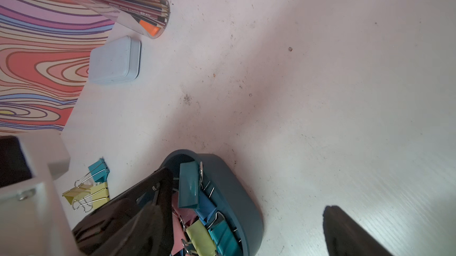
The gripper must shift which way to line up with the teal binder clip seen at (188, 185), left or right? left
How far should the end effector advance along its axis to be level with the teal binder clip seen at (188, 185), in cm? 9.7
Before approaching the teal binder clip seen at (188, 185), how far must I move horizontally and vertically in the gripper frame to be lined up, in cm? left by 7.2, down by 8.1
